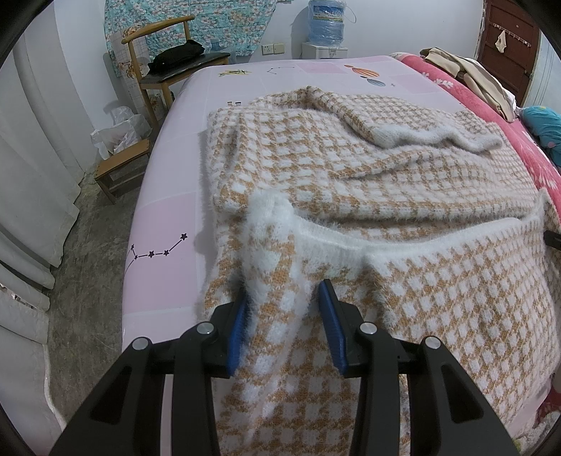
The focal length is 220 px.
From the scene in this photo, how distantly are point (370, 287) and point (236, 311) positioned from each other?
68 mm

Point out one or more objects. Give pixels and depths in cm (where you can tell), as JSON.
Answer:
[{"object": "pink bed", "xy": [164, 222], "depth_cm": 15.8}, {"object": "fuzzy orange-and-white checked sweater", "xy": [354, 172], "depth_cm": 13.5}, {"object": "wooden chair", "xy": [210, 59], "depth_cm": 76.2}, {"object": "low stool", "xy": [121, 165]}, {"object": "water bottle", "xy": [326, 19]}]

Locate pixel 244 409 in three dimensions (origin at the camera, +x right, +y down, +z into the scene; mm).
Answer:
(-16, 81, 73)

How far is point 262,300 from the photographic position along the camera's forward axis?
0.311ft

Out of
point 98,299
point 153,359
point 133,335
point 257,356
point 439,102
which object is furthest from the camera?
point 98,299

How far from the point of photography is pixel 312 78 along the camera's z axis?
331 millimetres

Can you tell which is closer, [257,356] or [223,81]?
[257,356]

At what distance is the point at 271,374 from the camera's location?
8.5 centimetres

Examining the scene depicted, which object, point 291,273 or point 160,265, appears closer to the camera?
point 291,273

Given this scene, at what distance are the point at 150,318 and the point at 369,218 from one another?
0.153 metres

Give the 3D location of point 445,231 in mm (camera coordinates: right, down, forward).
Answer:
(109, 1, 116)

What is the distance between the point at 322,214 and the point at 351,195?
2.3 centimetres

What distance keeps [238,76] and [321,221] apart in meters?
0.384

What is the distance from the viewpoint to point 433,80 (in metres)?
0.362

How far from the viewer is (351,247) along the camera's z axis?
0.113 metres

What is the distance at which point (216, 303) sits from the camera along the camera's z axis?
10.2 centimetres

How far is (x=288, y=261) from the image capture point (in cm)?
10.0

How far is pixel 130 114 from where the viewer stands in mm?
1058
